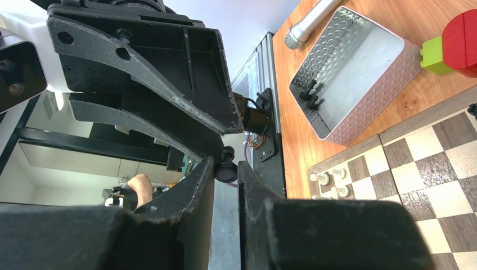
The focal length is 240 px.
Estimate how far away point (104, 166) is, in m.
4.036
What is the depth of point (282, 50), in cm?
65.4
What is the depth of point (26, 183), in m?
3.559
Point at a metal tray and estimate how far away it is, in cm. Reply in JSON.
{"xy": [361, 60], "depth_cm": 39.5}
